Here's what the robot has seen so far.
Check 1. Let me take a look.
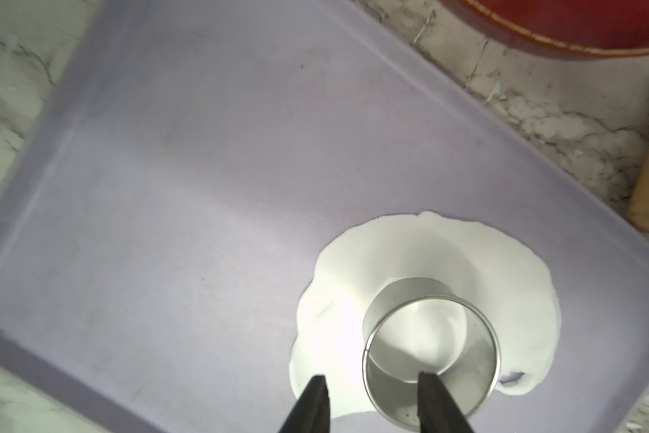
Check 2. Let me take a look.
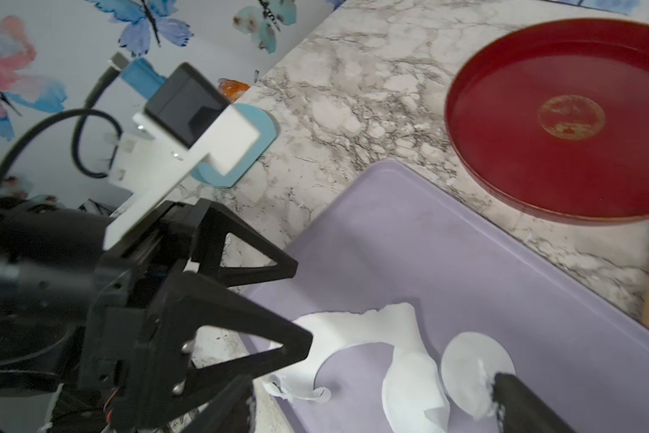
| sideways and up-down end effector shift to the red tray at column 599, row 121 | Right: 27.5 cm / up: 4.3 cm. |
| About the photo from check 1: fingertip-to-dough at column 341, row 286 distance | 8.8 cm. |
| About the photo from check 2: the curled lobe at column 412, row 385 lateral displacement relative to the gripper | Right: 4.0 cm. |
